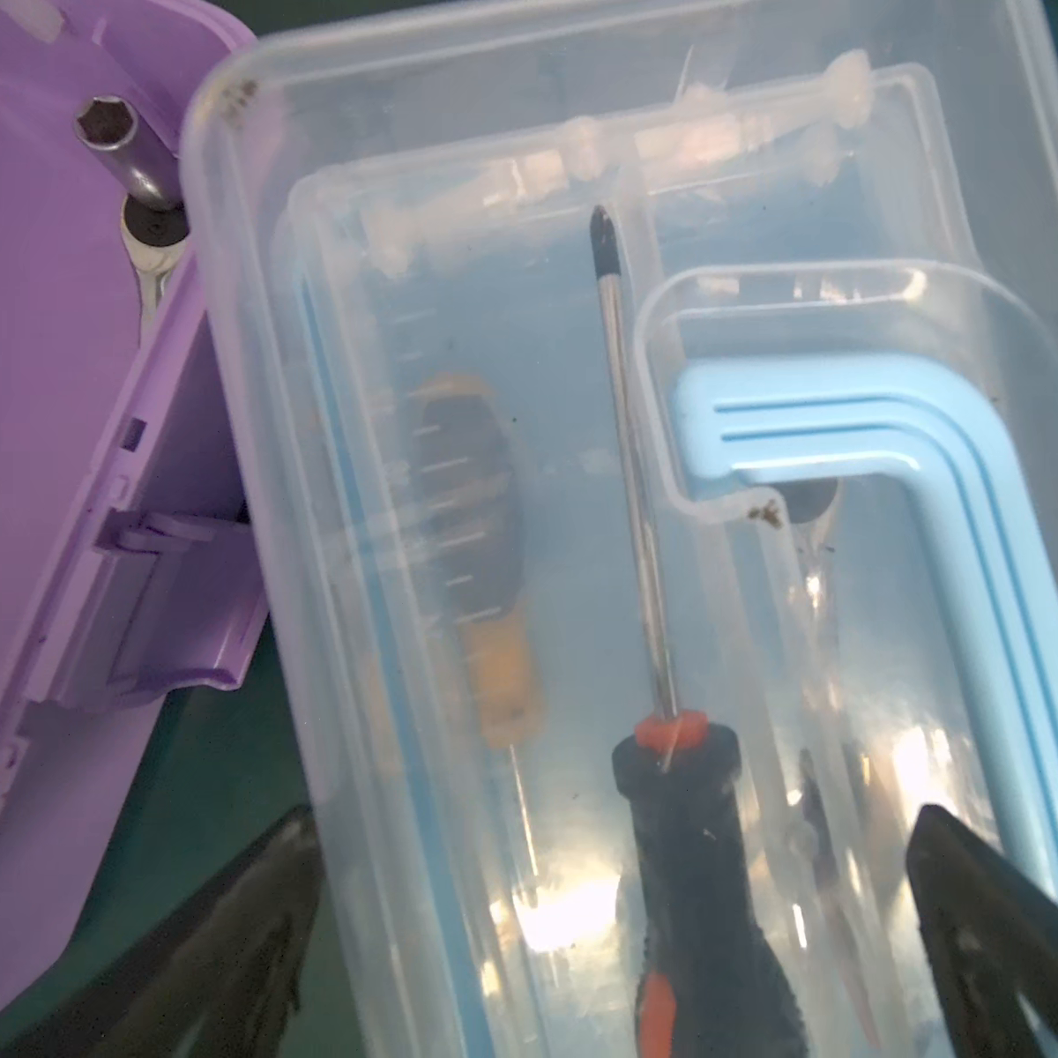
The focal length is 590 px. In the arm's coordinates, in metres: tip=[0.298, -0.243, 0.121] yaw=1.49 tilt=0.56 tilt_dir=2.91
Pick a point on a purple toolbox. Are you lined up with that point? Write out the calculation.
Purple toolbox: pixel (19, 563)
Where the gripper would land: (588, 701)
Offset right in the image: about -0.185 m
Offset up in the image: about 0.045 m
Image right, in the arm's axes = (cos(yaw), sin(yaw)) = (cos(1.49), sin(1.49)) = (0.081, 0.997)
Image up, in the arm's axes = (-sin(yaw), cos(yaw)) = (-0.997, 0.081)
Move = offset right * image right + offset up * image up = -0.185 * (0.081, 0.997) + 0.045 * (-0.997, 0.081) = (-0.060, -0.181) m
Target = tip + move = (0.298, -0.243) + (-0.060, -0.181) = (0.238, -0.424) m
Length of the move = sqrt((-0.060)^2 + (-0.181)^2) = 0.191 m
Lined up (within 0.02 m)? 0.191 >= 0.02, so no
